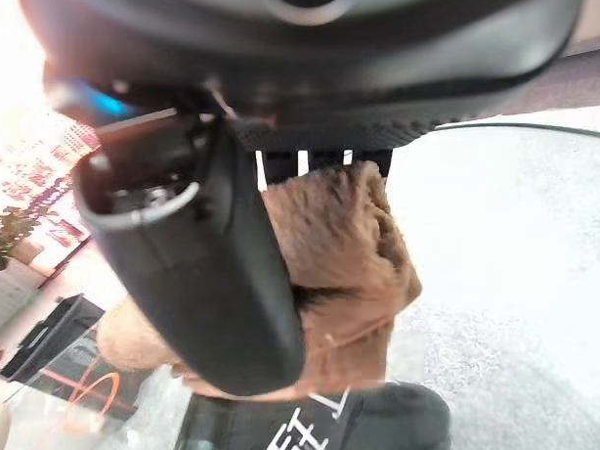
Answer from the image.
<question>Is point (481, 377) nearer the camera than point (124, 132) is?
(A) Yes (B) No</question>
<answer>(B) No</answer>
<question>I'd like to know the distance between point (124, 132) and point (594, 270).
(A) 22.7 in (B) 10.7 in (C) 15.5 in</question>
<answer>(A) 22.7 in</answer>
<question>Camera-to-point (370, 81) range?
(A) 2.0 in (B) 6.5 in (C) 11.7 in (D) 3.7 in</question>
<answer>(A) 2.0 in</answer>
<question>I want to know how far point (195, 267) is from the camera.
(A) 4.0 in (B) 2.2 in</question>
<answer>(B) 2.2 in</answer>
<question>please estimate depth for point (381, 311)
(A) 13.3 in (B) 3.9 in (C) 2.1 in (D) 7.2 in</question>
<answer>(B) 3.9 in</answer>
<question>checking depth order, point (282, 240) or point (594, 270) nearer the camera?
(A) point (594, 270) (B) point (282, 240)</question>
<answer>(B) point (282, 240)</answer>
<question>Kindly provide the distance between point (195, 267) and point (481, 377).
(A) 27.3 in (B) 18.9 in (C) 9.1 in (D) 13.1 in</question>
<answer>(B) 18.9 in</answer>
